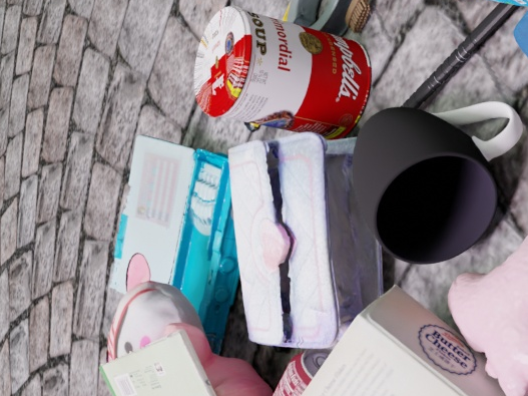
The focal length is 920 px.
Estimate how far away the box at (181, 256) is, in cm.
94.2
